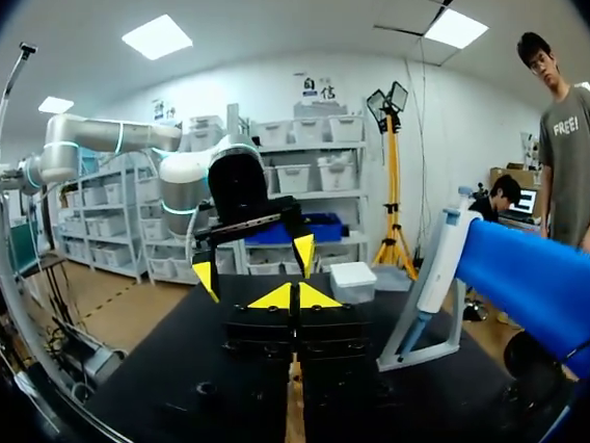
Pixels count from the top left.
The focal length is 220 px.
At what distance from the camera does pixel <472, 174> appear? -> 7.2 feet.
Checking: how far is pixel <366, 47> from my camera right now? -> 6.1 feet.
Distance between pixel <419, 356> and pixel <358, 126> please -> 5.9 feet.
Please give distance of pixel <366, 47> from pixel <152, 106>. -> 9.5 feet.
